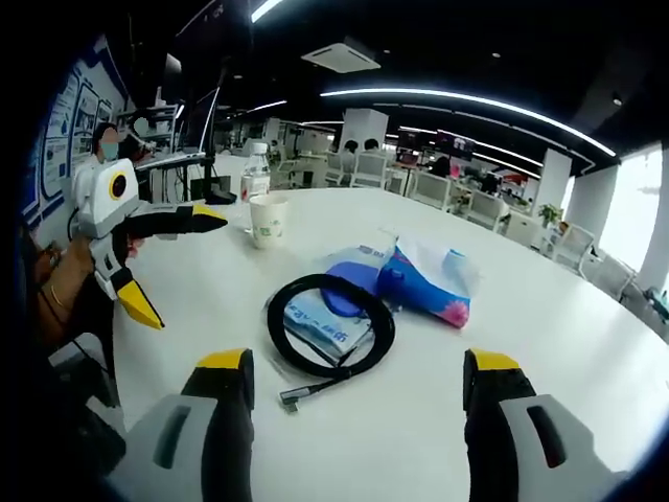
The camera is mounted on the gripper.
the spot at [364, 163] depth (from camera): 2.866 meters
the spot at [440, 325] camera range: 0.272 meters
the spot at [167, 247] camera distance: 0.349 meters
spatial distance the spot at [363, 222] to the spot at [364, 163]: 2.485 meters
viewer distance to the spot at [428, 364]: 0.209 meters
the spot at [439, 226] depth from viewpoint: 0.782 meters
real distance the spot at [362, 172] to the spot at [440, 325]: 2.954 meters
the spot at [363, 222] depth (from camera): 0.671 meters
